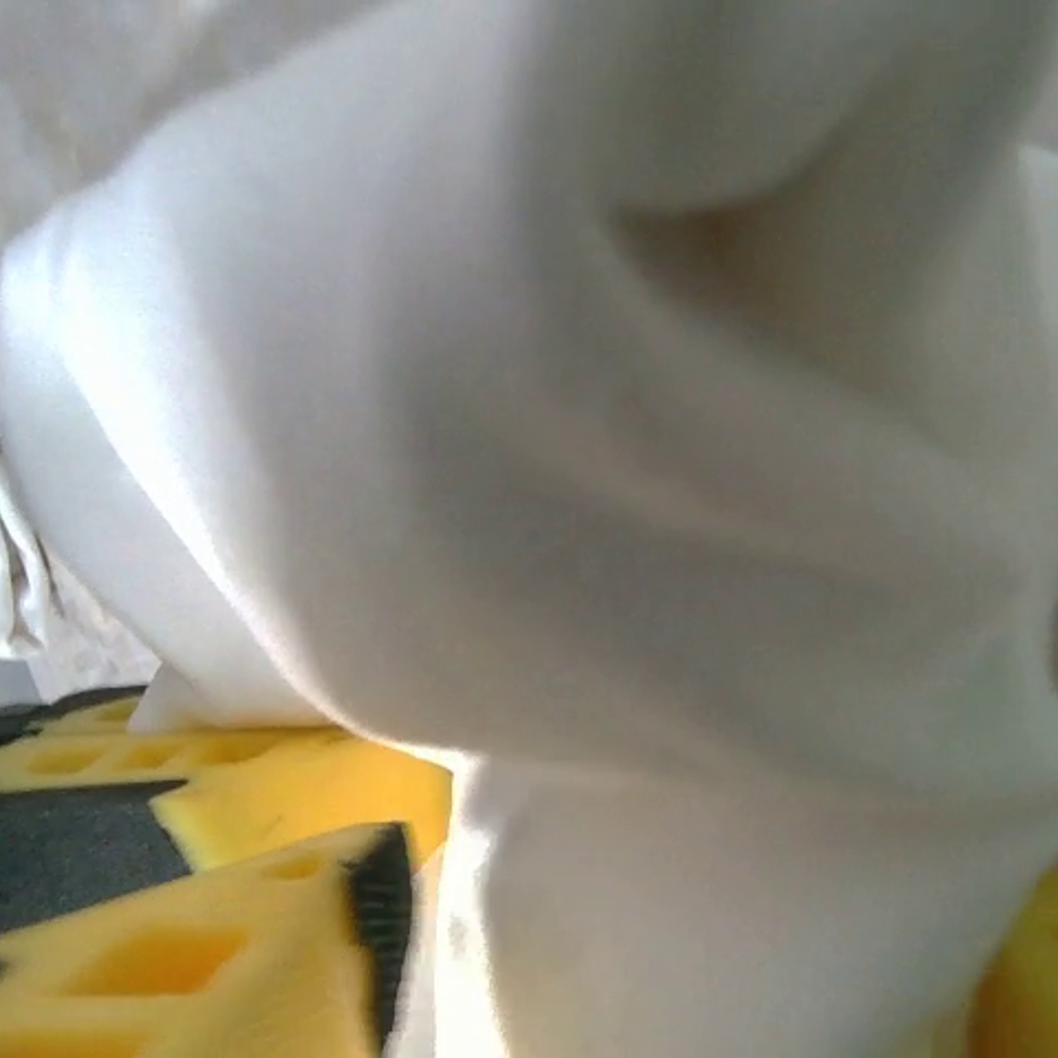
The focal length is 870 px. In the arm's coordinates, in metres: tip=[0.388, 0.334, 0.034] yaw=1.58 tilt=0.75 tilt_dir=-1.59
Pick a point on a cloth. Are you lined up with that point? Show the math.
Cloth: pixel (563, 391)
Where the gripper would land, going straight down: (654, 866)
Offset right in the image ≈ -0.012 m
Offset up in the image ≈ 0.050 m
Image right, in the arm's axes = (cos(yaw), sin(yaw)) = (cos(1.58), sin(1.58)) = (-0.009, 1.000)
Image up, in the arm's axes = (-sin(yaw), cos(yaw)) = (-1.000, -0.009)
Move = offset right × image right + offset up × image up = -0.012 × (-0.009, 1.000) + 0.050 × (-1.000, -0.009) = (-0.050, -0.012) m
Goal = tip + move = (0.388, 0.334) + (-0.050, -0.012) = (0.338, 0.322) m
Length of the move = √((-0.050)² + (-0.012)²) = 0.051 m
Lined up (within 0.02 m)? 0.051 ≥ 0.02, so no
